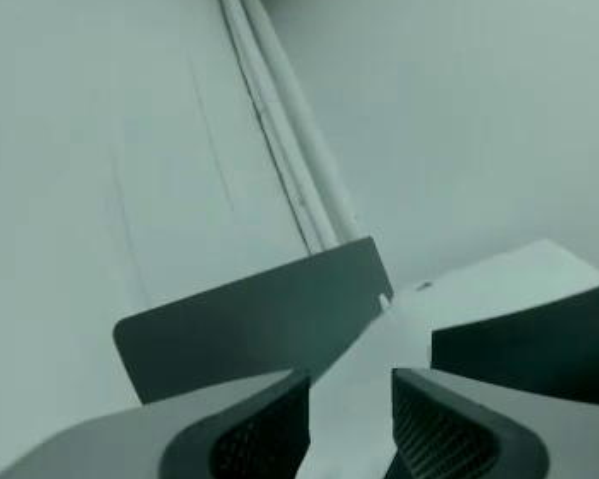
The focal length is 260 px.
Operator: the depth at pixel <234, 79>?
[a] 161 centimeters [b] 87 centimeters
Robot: [b]
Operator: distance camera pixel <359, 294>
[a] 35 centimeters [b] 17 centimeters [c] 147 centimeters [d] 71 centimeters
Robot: [d]
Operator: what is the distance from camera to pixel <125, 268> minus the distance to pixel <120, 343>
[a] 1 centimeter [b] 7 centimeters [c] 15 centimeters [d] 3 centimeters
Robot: [c]
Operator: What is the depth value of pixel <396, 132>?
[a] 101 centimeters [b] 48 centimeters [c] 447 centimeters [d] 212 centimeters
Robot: [a]
